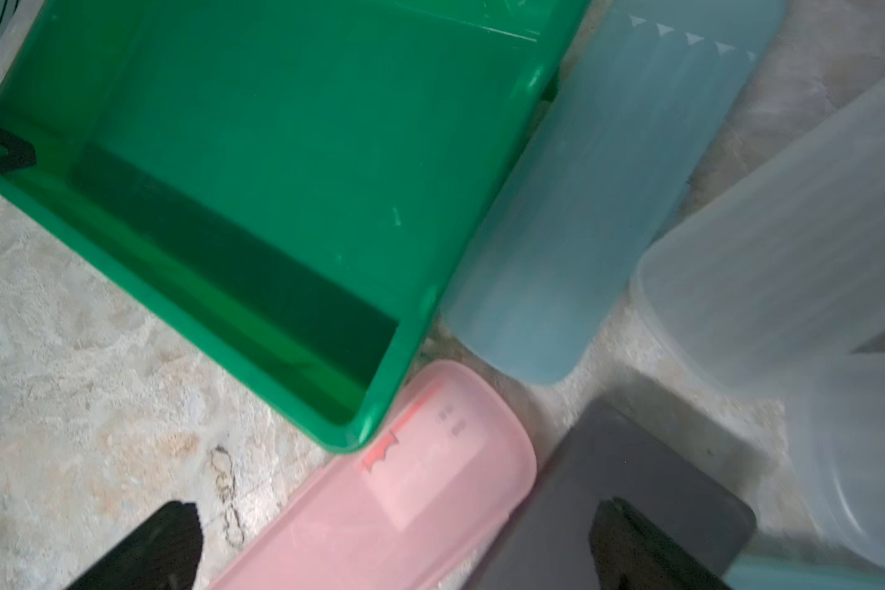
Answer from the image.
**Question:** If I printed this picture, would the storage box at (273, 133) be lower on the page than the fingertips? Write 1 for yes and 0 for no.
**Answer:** 0.

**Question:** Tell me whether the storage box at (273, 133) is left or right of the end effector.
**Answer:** My answer: left.

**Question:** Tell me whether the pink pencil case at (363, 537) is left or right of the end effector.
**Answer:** My answer: left.

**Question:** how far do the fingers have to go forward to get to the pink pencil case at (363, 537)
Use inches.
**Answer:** Around 3.3 in forward.

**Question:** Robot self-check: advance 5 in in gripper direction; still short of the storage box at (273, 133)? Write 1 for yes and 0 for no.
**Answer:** 1

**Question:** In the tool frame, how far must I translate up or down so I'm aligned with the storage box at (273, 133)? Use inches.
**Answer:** The gripper should go 2.0 in up.

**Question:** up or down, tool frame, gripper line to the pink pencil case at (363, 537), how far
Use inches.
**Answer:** Roughly 5.0 in down.

